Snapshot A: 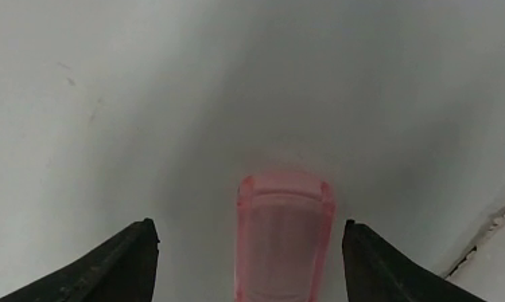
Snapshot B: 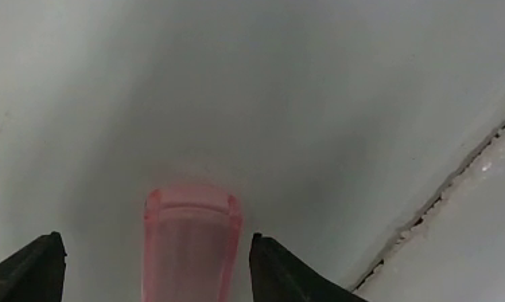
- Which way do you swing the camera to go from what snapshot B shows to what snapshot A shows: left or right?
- Left
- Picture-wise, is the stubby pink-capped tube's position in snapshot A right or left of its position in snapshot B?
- Right
